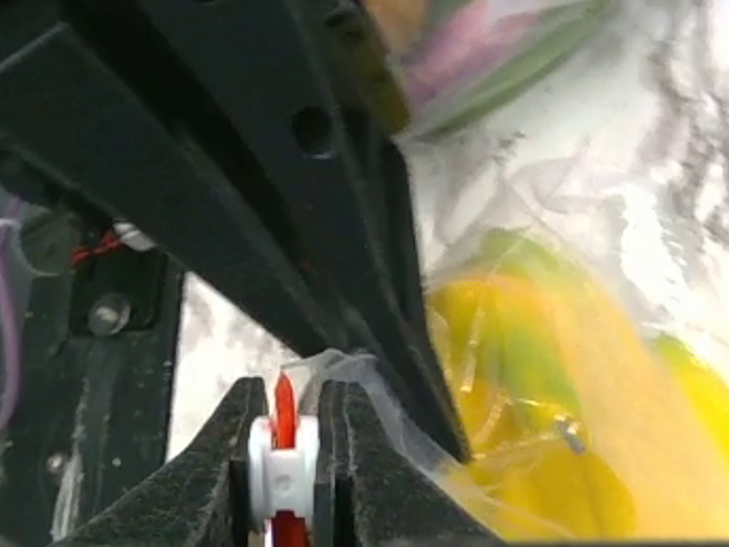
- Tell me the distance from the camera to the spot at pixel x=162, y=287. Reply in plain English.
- The camera sees the spot at pixel x=162, y=287 at a depth of 54.4 cm.
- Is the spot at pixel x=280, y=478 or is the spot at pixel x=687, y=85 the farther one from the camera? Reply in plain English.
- Measured from the camera, the farther of the spot at pixel x=280, y=478 and the spot at pixel x=687, y=85 is the spot at pixel x=687, y=85.
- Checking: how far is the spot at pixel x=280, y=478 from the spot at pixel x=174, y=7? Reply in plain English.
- The distance separating the spot at pixel x=280, y=478 and the spot at pixel x=174, y=7 is roughly 7.1 cm.
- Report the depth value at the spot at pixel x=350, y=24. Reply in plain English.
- The range from the camera to the spot at pixel x=350, y=24 is 17.2 cm.
